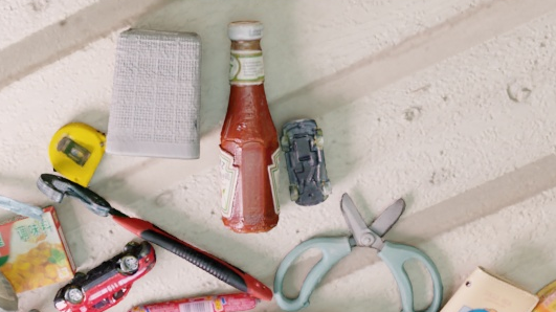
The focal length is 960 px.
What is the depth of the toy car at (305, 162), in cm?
96.4
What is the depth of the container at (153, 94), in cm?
92.2
